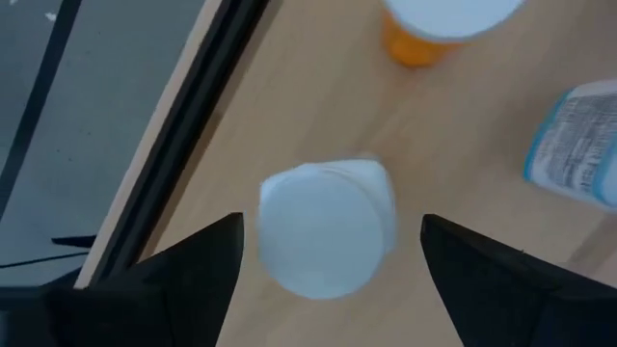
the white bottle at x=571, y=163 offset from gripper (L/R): right by 9.4 centimetres
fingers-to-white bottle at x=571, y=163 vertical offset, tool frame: up by 1.8 centimetres
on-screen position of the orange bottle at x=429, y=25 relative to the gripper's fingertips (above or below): above
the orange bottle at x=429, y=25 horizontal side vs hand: right
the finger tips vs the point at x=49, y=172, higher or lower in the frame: lower
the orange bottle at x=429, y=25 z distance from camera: 9.2 centimetres
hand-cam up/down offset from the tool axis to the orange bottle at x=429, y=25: up by 6.6 centimetres
